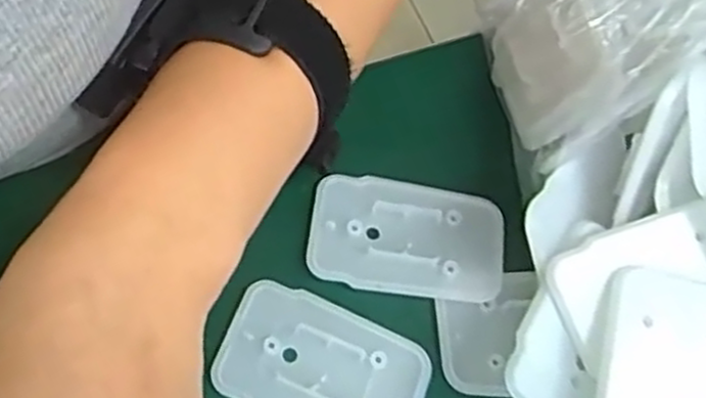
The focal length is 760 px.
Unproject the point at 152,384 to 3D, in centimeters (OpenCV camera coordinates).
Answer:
(-4.9, 4.5, 18.2)

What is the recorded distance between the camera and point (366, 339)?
271 millimetres

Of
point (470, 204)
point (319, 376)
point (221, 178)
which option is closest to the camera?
point (221, 178)

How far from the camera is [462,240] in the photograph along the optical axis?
0.287m

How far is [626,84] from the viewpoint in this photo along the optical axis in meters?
0.264

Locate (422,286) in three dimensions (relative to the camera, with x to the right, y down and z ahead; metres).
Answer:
(0.024, 0.031, 0.279)

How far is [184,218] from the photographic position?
7.93 inches

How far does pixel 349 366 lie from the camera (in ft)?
0.871

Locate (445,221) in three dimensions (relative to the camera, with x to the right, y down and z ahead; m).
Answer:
(0.033, 0.008, 0.290)

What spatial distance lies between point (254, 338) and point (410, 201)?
7.8 cm

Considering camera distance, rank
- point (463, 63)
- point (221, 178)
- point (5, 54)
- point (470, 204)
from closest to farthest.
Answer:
point (5, 54) → point (221, 178) → point (470, 204) → point (463, 63)

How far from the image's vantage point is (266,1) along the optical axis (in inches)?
9.23

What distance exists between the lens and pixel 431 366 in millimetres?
271

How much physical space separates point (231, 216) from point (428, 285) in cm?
9.2

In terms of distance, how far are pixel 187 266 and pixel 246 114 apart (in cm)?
4.8

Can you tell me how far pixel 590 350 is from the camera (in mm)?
251

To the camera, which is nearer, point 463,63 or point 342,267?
point 342,267

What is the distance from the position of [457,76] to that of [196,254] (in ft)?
0.562

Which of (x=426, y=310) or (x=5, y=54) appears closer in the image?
(x=5, y=54)

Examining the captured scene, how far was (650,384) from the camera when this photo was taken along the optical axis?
24.3 centimetres

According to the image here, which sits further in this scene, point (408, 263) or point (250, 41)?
point (408, 263)

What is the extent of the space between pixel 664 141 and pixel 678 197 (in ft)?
0.061

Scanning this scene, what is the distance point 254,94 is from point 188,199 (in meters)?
0.040
